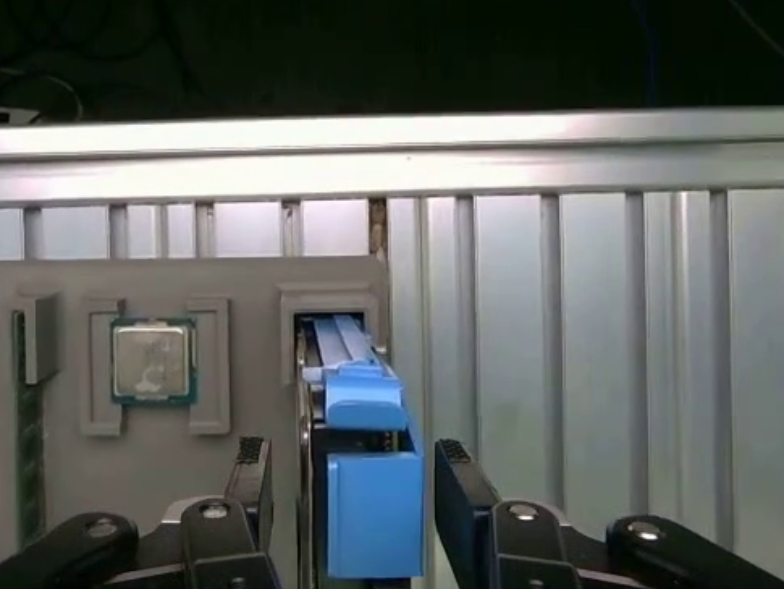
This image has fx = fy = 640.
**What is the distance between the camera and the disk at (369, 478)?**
0.136 m.

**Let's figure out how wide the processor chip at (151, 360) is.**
0.036 m.

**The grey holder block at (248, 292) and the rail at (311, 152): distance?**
0.069 m.

